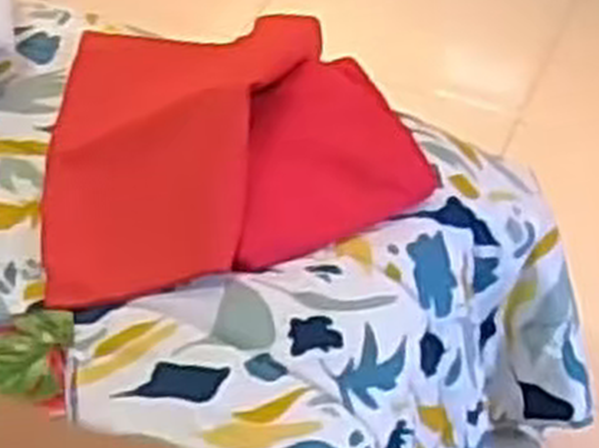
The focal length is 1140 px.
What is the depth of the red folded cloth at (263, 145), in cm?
112.8
